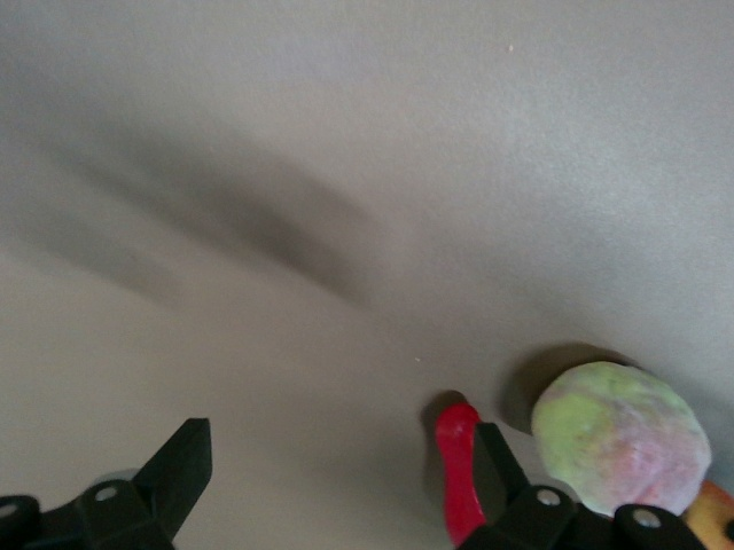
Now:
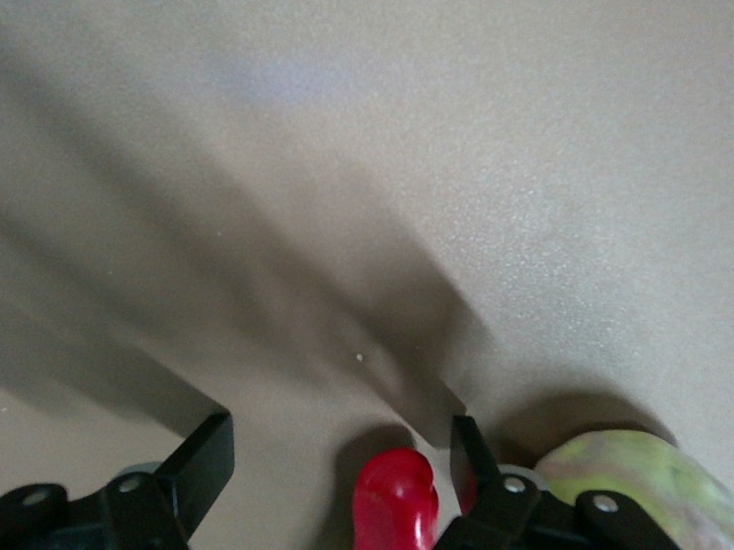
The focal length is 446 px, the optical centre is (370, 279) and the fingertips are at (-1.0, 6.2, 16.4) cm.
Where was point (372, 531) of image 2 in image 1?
[451, 453]
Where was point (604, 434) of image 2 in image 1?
[578, 368]
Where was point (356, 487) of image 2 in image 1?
[436, 431]
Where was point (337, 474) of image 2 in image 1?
[425, 426]
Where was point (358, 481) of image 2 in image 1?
[437, 427]
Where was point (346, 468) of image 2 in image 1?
[428, 420]
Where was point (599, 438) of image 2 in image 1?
[574, 371]
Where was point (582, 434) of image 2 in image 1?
[564, 371]
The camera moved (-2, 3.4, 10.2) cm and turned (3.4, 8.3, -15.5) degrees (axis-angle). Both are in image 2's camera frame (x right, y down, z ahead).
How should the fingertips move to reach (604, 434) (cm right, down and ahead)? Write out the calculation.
Same point in image 1: (578, 368)
Lens distortion: small
Without the rotation = (578, 368) rotated by (-3.4, -8.3, 15.5) degrees = (474, 433)
Parallax in x = 474 - 604 = -130 px
Pixels from centre = 474 - 370 = 104 px
Depth = (focal length * move right - pixels from centre * move ahead) / parallax = (446 * (-2) - 104 * 10.2) / (-130) = (-892 - 1060.8) / (-130) = -1952.8 / (-130) = 15.0 cm
Right of the camera ~ 8.0 cm
Down from the camera ~ 5.3 cm
From the fingertips = (right, down, depth) - fingertips = (8.0, 5.3, 15.0) - (-1.0, 6.2, 16.4) = (9.0, -0.9, -1.4) cm
Between the fingers? no
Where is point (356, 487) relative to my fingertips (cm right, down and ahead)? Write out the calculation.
Same point in image 1: (436, 431)
Lens distortion: small
Without the rotation = (436, 431) rotated by (-3.4, -8.3, 15.5) degrees = (325, 464)
Parallax in x = 325 - 356 = -31 px
Pixels from centre = 325 - 370 = -45 px
Depth = (focal length * move right - pixels from centre * move ahead) / parallax = (446 * (-2) - (-45) * 10.2) / (-31) = (-892 - (-459)) / (-31) = -433 / (-31) = 14.0 cm
Right of the camera = (x - centre x) * depth / focal length = (356 - 370) * 14.0 / 446 = -0.4 cm
Down from the camera = (y - centre y) * depth / focal length = (487 - 279) * 14.0 / 446 = 6.5 cm
From the fingertips = (right, down, depth) - fingertips = (-0.4, 6.5, 14.0) - (-1.0, 6.2, 16.4) = (0.6, 0.3, -2.4) cm
Between the fingers? yes
